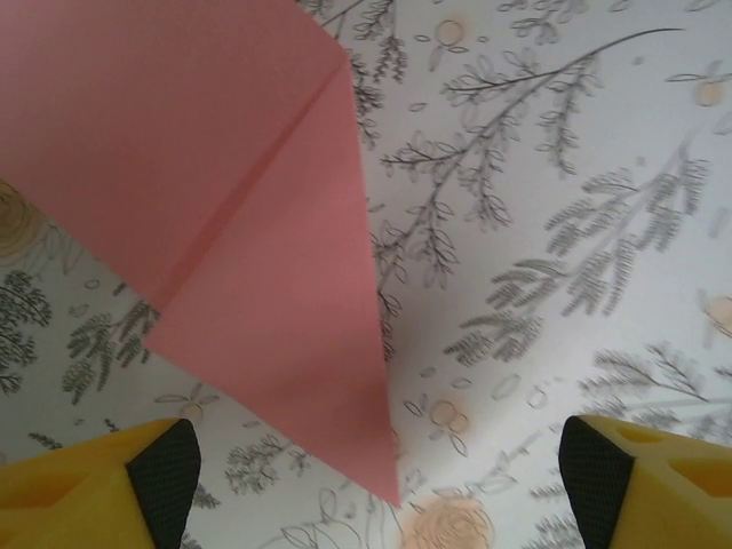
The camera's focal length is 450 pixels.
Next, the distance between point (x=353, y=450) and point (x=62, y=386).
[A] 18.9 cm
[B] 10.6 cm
B
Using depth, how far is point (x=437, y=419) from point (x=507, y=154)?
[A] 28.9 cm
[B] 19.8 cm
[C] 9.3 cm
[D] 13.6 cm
C
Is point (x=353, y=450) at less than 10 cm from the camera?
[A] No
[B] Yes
A
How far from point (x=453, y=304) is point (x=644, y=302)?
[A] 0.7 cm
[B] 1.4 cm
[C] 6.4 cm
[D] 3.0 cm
C
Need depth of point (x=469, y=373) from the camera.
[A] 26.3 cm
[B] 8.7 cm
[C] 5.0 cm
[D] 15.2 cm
D
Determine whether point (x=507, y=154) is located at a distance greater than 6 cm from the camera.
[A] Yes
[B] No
A
